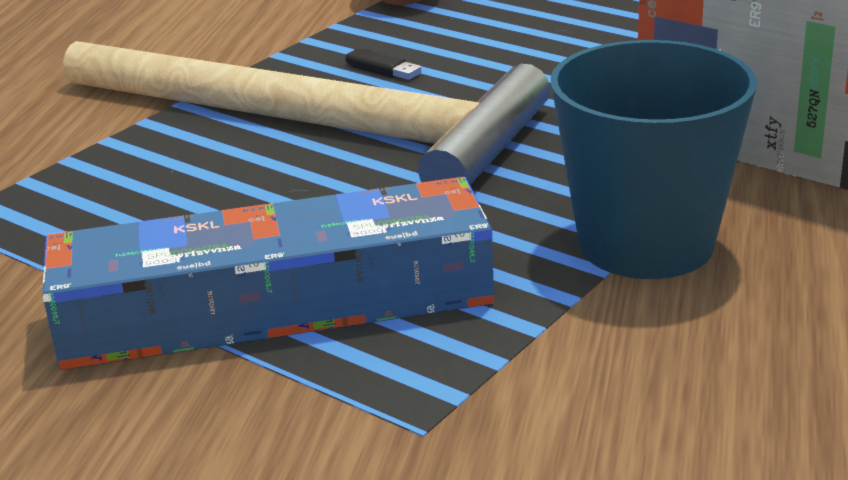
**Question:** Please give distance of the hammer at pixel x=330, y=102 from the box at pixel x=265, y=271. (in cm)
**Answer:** About 19.3 cm.

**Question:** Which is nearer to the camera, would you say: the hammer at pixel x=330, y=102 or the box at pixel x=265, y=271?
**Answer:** The box.

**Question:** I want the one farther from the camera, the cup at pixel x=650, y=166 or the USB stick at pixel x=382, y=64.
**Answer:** The USB stick.

